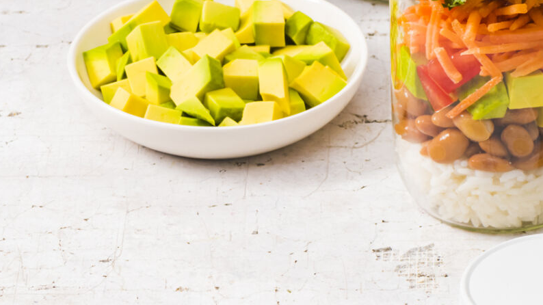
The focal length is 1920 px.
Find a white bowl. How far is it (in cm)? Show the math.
Pixel: (230, 133)
Opposite edges: (77, 90), (364, 70)
Apparent span = √((364 - 77)² + (90 - 70)²) = 288 px
Actual span ≈ 11.4 cm
Distance = focal length · actual span / apparent span = 1920 · 11.4 / 288 = 76.0 cm
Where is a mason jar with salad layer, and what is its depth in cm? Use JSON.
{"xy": [498, 41], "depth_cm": 69.1}
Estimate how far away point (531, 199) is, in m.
0.720
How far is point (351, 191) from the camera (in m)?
0.762
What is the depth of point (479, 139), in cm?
70.4
